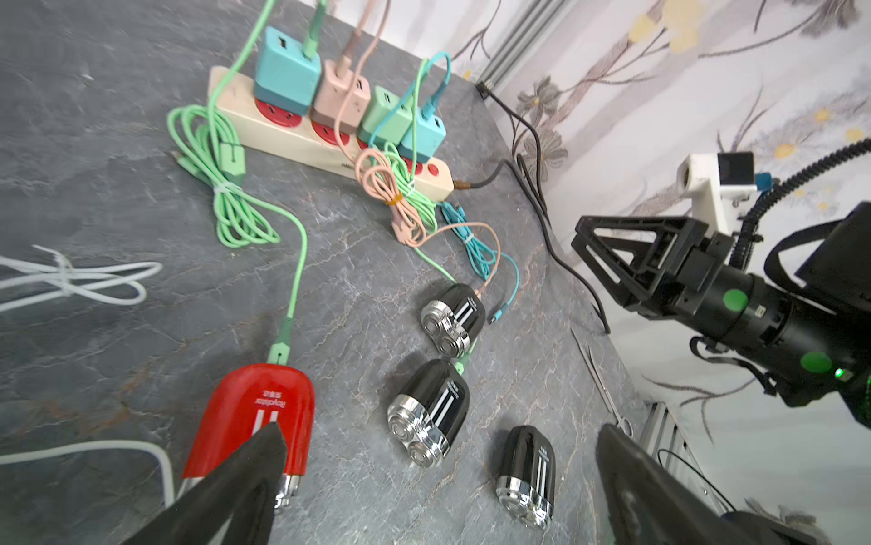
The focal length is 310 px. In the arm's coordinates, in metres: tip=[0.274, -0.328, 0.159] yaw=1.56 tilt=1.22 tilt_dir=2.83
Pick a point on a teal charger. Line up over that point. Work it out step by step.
Teal charger: pixel (288, 72)
Going straight down, the gripper lands at: (311, 472)
Offset right in the image ≈ -0.095 m
Offset up in the image ≈ 0.240 m
Image right, in the arm's axes = (cos(yaw), sin(yaw)) = (cos(1.56), sin(1.56)) = (0.011, 1.000)
Image up, in the arm's axes = (-sin(yaw), cos(yaw)) = (-1.000, 0.011)
Move = offset right × image right + offset up × image up = -0.095 × (0.011, 1.000) + 0.240 × (-1.000, 0.011) = (-0.241, -0.092) m
Goal = tip + move = (0.274, -0.328) + (-0.241, -0.092) = (0.033, -0.420) m
Distance to move = √((-0.241)² + (-0.092)²) = 0.258 m
Lined up before the move (within 0.02 m)? 0.258 ≥ 0.02, so no
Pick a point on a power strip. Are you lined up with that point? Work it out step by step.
Power strip: pixel (300, 141)
Going straight down, the gripper lands at: (311, 472)
Offset right in the image ≈ -0.068 m
Offset up in the image ≈ 0.229 m
Image right, in the arm's axes = (cos(yaw), sin(yaw)) = (cos(1.56), sin(1.56)) = (0.011, 1.000)
Image up, in the arm's axes = (-sin(yaw), cos(yaw)) = (-1.000, 0.011)
Move = offset right × image right + offset up × image up = -0.068 × (0.011, 1.000) + 0.229 × (-1.000, 0.011) = (-0.230, -0.065) m
Goal = tip + move = (0.274, -0.328) + (-0.230, -0.065) = (0.044, -0.393) m
Distance to move = √((-0.230)² + (-0.065)²) = 0.239 m
Lined up (within 0.02 m)? 0.239 ≥ 0.02, so no
